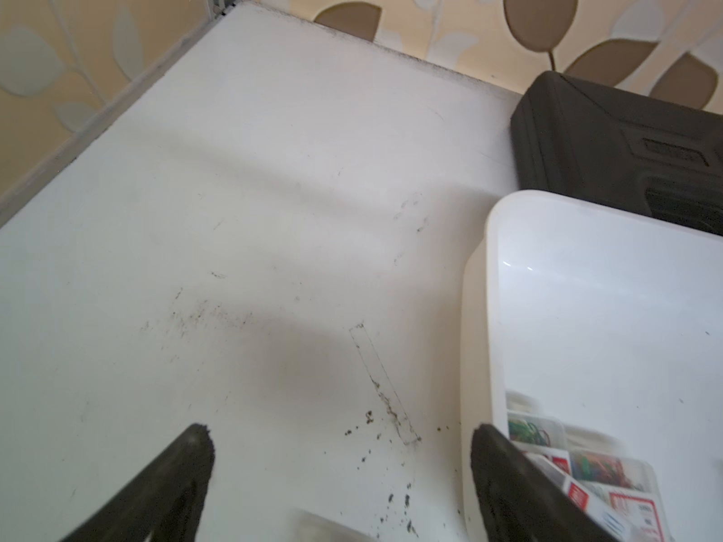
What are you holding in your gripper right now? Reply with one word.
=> Nothing
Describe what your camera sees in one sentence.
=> A scuffed white surface stands against leaf-patterned wallpaper, with a white bin holding some small packages and a black case behind it on the right.
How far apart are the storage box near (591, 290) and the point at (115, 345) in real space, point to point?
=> 0.386 m
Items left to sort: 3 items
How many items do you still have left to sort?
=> 3 items
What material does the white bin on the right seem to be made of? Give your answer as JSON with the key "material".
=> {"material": "plastic"}
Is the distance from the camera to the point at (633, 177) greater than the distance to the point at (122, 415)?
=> yes
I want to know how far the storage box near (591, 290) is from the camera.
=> 0.286 m
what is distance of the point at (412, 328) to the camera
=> 0.244 m
